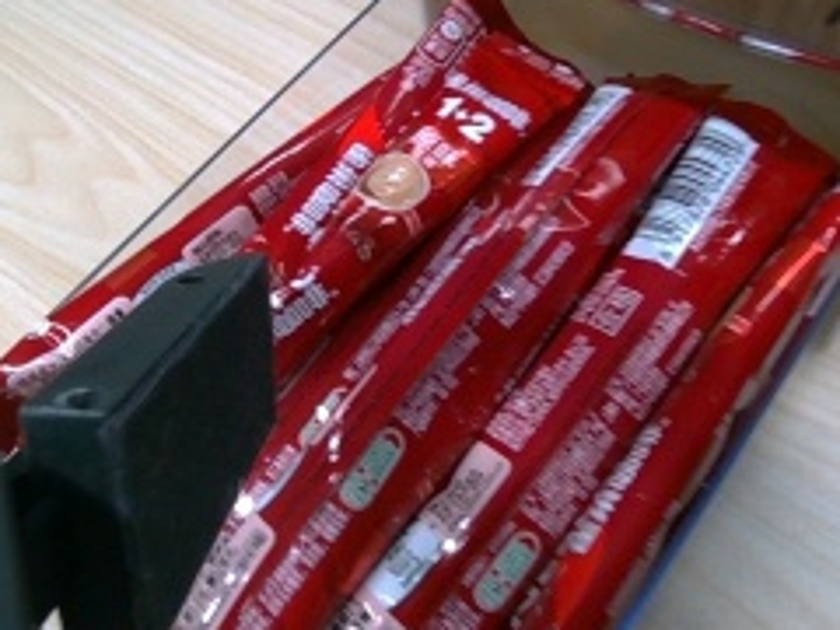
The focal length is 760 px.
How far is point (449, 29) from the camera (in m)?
0.18
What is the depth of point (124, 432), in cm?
6.0
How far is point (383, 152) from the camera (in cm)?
16.1
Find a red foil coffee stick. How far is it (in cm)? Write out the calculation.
Pixel: (565, 621)
Endpoints: (679, 383), (740, 424)
Span in pixels = sqrt((740 - 679)**2 + (424 - 383)**2) = 73 px
True span ~ 1.1 cm
Depth = focal length * true span / span in pixels = 760 * 1.1 / 73 = 11.5 cm
